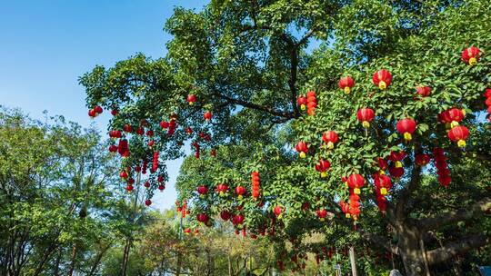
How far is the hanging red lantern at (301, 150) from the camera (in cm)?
643.8
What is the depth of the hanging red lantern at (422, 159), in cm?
686.1
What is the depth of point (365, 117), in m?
5.258
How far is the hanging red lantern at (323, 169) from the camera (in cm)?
625.8
